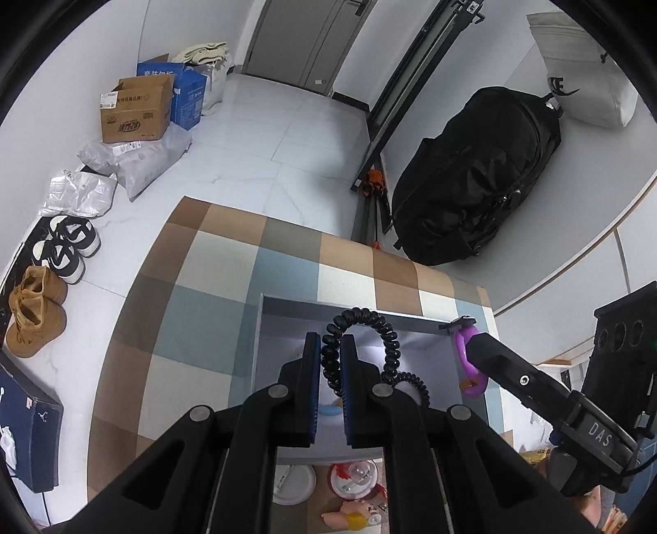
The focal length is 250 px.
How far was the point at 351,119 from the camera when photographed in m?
1.701

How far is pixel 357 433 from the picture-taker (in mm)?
65

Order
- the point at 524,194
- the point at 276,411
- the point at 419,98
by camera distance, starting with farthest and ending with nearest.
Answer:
the point at 419,98, the point at 524,194, the point at 276,411

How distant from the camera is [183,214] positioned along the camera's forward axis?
0.224m

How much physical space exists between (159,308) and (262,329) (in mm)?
88

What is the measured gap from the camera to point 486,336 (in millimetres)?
115

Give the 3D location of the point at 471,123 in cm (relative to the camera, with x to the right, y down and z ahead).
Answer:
(28.8, -31.4, 37.4)

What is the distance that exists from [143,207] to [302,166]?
0.724m

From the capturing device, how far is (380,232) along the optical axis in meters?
0.995

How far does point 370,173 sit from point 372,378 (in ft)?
3.806

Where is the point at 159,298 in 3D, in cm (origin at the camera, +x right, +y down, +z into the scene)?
(-13.8, 1.5, 17.4)

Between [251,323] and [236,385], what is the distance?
5.3cm

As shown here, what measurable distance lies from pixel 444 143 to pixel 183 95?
1022 millimetres

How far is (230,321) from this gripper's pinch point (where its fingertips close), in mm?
99

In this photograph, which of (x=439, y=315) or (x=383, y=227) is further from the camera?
(x=383, y=227)

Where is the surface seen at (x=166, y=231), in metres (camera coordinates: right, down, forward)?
(-0.156, -0.048, 0.206)

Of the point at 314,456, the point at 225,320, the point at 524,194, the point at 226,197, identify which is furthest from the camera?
the point at 226,197

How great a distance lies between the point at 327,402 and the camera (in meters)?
0.181

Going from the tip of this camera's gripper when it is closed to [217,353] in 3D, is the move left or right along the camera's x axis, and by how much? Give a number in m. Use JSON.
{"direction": "left", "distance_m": 0.083}

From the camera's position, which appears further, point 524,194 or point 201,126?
point 201,126

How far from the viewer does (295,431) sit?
6.5 cm

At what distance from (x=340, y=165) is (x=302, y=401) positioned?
1.304 m

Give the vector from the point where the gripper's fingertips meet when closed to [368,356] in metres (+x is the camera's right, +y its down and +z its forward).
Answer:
(0.037, 0.033, 0.088)

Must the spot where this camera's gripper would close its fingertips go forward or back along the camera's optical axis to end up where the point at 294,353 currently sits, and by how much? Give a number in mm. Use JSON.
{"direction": "forward", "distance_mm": 66}

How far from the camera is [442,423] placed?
0.065m

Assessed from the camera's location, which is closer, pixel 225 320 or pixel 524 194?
pixel 225 320

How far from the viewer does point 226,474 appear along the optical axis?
0.044m
